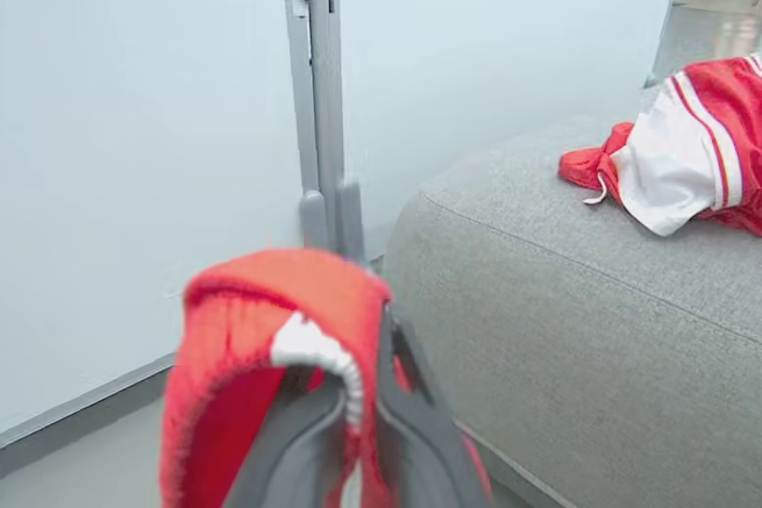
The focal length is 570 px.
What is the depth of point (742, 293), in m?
0.385
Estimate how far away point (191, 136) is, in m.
0.663
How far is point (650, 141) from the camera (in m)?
0.440
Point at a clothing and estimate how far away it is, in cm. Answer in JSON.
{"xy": [746, 149], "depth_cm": 39.2}
